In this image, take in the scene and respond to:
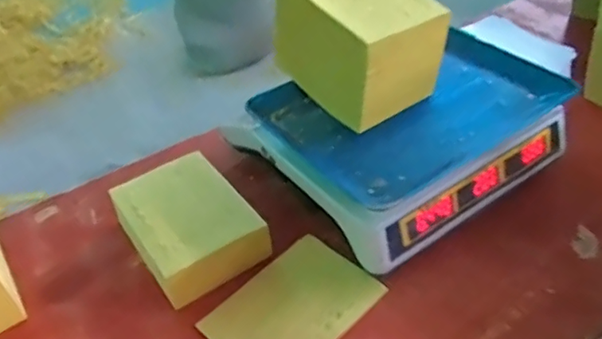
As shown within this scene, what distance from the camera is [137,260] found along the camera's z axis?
2.046ft

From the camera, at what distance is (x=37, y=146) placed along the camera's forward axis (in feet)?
7.634

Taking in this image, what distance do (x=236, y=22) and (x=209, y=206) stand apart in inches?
69.83

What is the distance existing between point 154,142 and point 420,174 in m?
1.979

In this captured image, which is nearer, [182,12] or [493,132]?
[493,132]

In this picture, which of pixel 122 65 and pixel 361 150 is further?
pixel 122 65

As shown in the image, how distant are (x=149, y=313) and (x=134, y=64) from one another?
2.117 m

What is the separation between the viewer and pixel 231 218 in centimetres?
58.4

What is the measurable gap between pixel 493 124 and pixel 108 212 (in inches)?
18.38

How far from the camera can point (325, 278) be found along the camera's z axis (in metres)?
0.575

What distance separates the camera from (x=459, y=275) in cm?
56.7

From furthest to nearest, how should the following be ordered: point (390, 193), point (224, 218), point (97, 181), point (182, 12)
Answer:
point (182, 12), point (97, 181), point (224, 218), point (390, 193)

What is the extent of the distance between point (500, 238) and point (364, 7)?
0.291 m

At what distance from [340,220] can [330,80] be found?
158 millimetres

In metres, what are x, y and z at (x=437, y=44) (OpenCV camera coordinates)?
(0.146, -0.134, 0.584)

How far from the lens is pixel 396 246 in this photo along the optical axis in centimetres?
54.2

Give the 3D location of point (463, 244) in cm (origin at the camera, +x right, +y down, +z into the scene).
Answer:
(17.8, 8.2, 59.8)

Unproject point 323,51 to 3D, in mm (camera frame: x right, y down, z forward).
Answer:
(25, -127, 592)

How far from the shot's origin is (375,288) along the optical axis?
560 mm

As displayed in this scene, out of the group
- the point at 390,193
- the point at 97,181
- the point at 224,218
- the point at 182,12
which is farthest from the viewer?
the point at 182,12

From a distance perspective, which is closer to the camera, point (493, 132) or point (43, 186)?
point (493, 132)

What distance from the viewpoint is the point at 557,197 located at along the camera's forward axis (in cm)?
63.5

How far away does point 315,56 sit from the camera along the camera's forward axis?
0.605m
